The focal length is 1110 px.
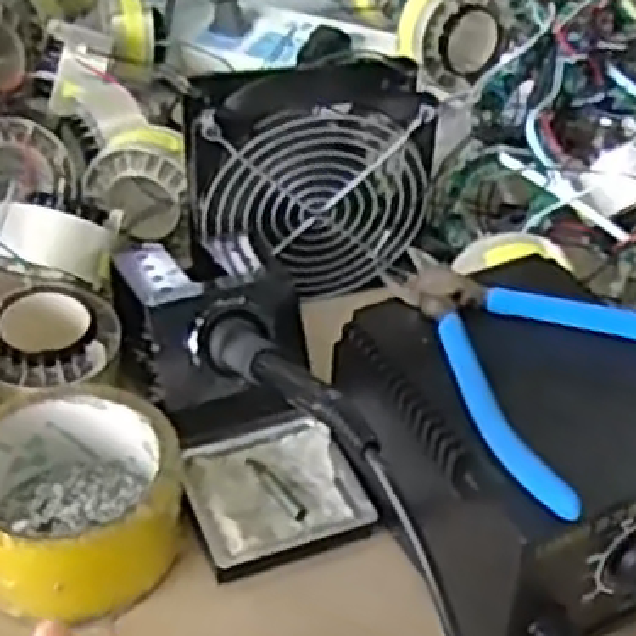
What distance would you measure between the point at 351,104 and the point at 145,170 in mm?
116

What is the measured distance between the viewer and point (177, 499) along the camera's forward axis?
0.455 m

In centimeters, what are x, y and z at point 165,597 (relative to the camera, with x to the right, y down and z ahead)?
(-6.2, 11.4, 45.6)

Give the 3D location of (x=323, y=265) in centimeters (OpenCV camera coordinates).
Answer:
(0.3, -2.7, 57.4)

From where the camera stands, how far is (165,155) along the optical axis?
58.5 centimetres

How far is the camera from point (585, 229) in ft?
2.055

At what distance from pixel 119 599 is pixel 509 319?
0.192m

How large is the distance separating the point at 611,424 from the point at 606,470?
2.5 centimetres

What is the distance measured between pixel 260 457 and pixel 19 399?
0.104 m

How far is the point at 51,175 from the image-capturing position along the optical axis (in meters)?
0.617

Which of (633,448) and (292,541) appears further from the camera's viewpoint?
(292,541)

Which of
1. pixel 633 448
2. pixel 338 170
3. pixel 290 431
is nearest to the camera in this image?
pixel 633 448

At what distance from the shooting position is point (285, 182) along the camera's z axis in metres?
0.540

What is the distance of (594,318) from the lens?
1.476 ft

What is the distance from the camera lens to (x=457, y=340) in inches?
16.94

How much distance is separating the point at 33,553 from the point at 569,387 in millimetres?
207

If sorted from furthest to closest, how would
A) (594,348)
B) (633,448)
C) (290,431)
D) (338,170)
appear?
(338,170), (290,431), (594,348), (633,448)

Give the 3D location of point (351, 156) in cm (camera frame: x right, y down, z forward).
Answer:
(1.7, -8.0, 54.9)

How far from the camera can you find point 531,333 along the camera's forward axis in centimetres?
44.8

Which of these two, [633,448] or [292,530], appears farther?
[292,530]

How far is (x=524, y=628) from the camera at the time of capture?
1.278 feet

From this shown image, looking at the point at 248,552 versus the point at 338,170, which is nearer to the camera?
the point at 248,552

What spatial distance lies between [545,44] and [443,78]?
0.118 m
